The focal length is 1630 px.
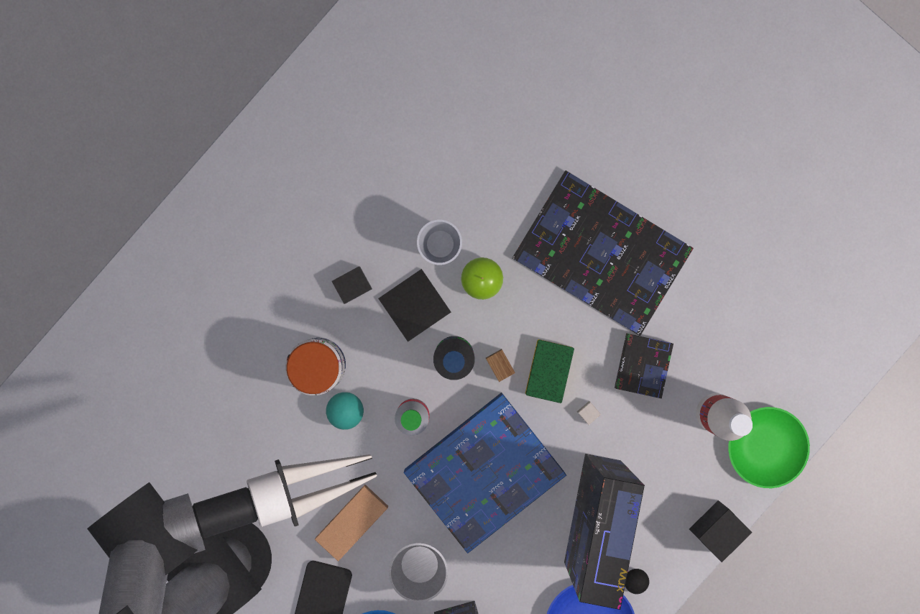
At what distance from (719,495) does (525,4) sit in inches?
31.67

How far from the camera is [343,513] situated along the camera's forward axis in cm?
246.5

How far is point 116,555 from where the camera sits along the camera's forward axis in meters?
2.034

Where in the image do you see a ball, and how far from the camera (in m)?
[637,581], 2.457 m

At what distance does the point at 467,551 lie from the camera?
243.8 cm

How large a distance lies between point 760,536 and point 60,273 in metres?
1.427

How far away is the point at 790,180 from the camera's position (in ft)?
8.168

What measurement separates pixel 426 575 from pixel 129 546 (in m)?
0.593

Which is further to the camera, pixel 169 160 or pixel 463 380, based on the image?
pixel 169 160

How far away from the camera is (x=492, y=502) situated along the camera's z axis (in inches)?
95.96

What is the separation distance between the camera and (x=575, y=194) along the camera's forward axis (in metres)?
2.474

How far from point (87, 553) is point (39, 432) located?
198mm

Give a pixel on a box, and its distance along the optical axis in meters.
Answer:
(603, 530), 2.171 meters

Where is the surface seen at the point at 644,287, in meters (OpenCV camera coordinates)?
(0.279, -0.030, 2.475)

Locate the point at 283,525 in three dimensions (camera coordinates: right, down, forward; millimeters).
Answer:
(-269, 334, 2494)

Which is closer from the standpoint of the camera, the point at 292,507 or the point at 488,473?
the point at 292,507

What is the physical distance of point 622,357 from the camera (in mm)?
2474

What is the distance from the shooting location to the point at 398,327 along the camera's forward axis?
97.78 inches

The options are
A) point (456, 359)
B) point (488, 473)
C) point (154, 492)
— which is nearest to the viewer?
point (154, 492)
